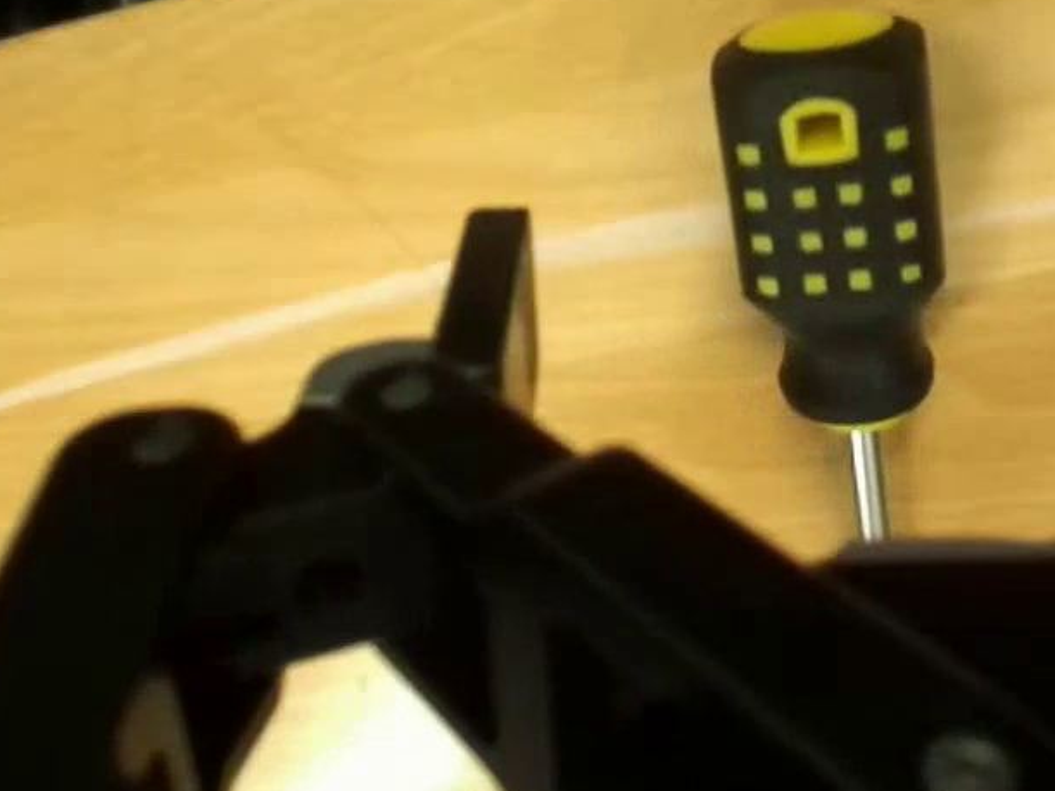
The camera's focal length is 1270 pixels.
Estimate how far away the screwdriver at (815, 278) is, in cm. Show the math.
Real span ≈ 3.1 cm
Endpoints: (741, 285), (944, 267)
Span in the image = √((944 − 741)² + (285 − 267)²) = 204 px
Depth = focal length × real span / span in the image = 1270 × 3.1 / 204 = 19.3 cm
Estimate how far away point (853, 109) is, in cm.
18.2
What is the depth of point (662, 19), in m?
0.217
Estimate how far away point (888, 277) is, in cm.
18.8
